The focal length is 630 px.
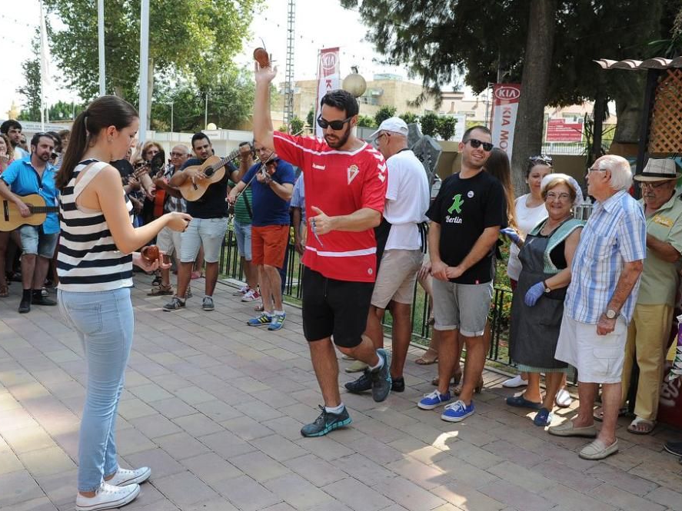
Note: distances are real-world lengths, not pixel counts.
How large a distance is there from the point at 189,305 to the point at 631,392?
16.2 ft

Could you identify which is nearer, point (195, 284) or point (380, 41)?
point (195, 284)

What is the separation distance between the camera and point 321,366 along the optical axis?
13.5ft

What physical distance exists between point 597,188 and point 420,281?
1577mm

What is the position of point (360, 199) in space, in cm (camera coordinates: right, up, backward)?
(12, 35, -393)

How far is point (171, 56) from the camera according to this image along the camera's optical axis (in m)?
35.2

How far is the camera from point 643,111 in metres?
5.37

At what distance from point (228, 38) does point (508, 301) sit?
3486cm

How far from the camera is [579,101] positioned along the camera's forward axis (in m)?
16.9

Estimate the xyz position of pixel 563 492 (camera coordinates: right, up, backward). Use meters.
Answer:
(1.24, -1.33, -3.53)

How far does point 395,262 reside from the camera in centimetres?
487

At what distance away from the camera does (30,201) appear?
23.7 ft

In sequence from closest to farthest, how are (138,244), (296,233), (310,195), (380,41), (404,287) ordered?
(138,244) < (310,195) < (404,287) < (296,233) < (380,41)

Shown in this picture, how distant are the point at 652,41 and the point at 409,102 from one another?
5.18 meters

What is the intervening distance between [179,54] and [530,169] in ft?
109

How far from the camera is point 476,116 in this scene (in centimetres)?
6674

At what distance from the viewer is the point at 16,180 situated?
714 centimetres

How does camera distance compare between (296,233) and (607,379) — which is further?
(296,233)

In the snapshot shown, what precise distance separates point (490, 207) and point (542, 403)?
1.60m

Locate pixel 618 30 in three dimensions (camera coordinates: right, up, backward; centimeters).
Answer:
(496, 403, -1134)

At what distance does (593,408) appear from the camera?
170 inches

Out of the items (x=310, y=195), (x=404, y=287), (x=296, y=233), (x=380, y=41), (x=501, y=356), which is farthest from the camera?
(x=380, y=41)
